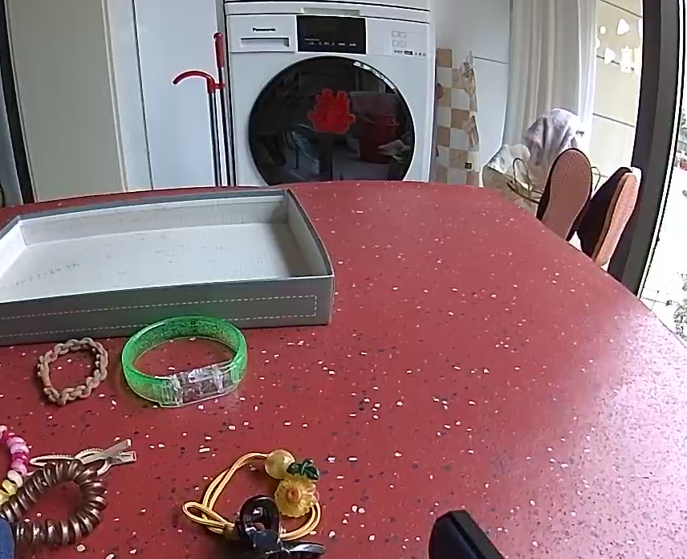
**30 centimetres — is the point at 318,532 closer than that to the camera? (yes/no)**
yes

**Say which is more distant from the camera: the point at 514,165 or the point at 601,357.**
the point at 514,165

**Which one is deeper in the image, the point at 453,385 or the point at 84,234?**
the point at 84,234

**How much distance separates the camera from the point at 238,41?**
about 127.2 centimetres

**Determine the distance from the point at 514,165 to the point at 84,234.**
about 101.6 centimetres

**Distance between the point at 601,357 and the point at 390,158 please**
about 122.9 centimetres

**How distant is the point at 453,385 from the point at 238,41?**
about 127.8 centimetres

